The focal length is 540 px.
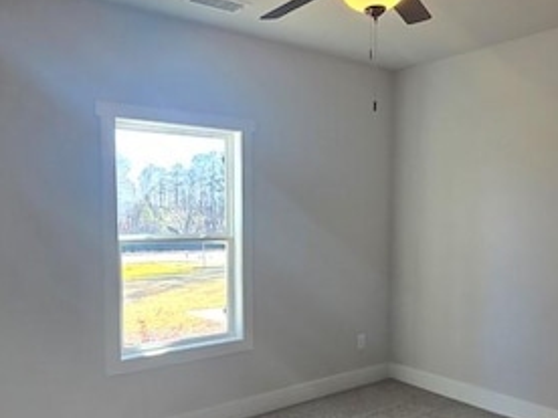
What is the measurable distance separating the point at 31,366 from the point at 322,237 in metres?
2.17

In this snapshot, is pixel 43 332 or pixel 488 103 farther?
pixel 488 103

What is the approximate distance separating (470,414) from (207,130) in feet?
8.95

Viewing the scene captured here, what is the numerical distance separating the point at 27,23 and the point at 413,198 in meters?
2.98

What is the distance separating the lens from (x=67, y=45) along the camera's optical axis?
321 centimetres

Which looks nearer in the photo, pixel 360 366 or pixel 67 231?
pixel 67 231

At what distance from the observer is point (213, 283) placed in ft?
12.5

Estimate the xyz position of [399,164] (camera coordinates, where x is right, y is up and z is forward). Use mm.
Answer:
(1050, 361, 4641)

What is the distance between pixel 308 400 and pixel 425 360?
3.45 ft

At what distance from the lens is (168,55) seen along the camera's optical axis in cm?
353

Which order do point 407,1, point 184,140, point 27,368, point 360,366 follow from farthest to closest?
1. point 360,366
2. point 184,140
3. point 27,368
4. point 407,1

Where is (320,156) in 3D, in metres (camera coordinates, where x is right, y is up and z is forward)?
(0.34, 0.39, 4.24)

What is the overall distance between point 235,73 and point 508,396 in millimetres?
2979

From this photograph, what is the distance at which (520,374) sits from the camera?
12.0 feet

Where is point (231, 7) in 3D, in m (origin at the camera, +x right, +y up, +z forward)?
(-0.26, 1.17, 3.35)

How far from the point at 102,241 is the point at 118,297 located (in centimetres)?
35

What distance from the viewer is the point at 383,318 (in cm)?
463

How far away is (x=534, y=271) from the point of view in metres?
3.61

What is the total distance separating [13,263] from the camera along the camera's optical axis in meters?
3.01

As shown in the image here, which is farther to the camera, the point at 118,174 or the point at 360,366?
the point at 360,366

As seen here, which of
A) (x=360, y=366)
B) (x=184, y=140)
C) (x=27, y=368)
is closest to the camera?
(x=27, y=368)

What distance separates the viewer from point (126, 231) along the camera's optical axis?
3426mm

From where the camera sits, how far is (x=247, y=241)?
3846 millimetres
